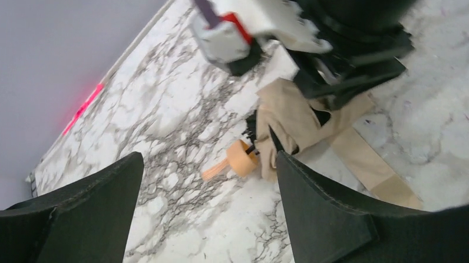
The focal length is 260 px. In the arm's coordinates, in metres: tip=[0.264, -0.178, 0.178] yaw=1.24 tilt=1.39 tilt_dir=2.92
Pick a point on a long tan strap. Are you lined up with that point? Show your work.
Long tan strap: at (381, 180)
Going straight down, the gripper lands at: (294, 203)
Offset right in the image ≈ 0.086 m
Offset up in the image ≈ 0.012 m
Image right, in the arm's axes = (cos(yaw), sin(yaw)) = (cos(1.24), sin(1.24)) = (0.325, 0.946)
Image up, in the arm's axes = (-sin(yaw), cos(yaw)) = (-0.946, 0.325)
Move = offset right · image right + offset up · image up = 0.086 · (0.325, 0.946) + 0.012 · (-0.946, 0.325) = (0.017, 0.085) m
New position = tip + move = (0.264, -0.178) + (0.017, 0.085) = (0.281, -0.093) m
Distance to move = √(0.017² + 0.085²) = 0.087 m
Lined up (within 0.02 m)? 0.087 ≥ 0.02, so no
